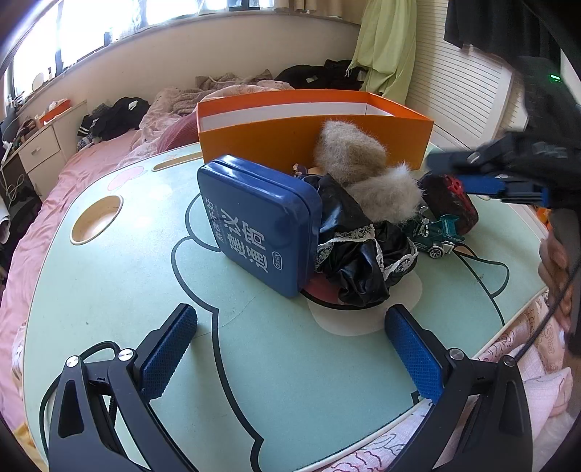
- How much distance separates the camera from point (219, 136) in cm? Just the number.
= 13.4
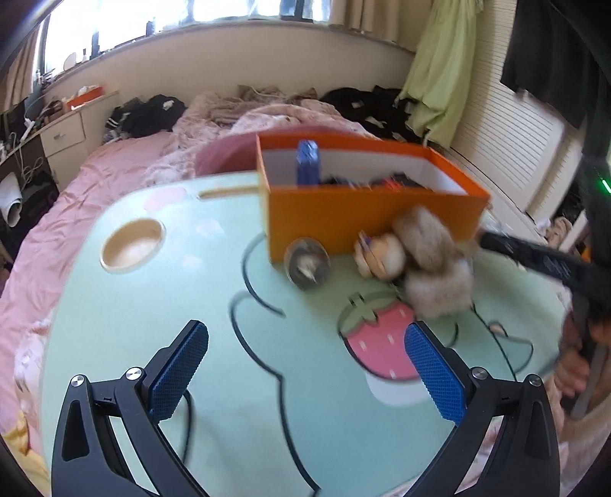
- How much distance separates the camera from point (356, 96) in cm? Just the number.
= 111.2
